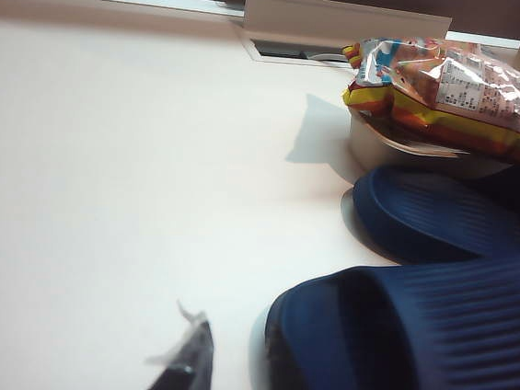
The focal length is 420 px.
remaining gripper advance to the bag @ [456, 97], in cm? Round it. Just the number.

24

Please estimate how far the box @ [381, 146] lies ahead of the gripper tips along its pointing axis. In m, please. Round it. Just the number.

0.24

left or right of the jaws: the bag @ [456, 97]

right

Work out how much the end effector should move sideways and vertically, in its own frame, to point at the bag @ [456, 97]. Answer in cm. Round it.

14 to the right; 3 down

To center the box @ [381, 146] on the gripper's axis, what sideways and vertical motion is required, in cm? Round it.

9 to the right; 7 down

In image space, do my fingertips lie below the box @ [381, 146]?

yes

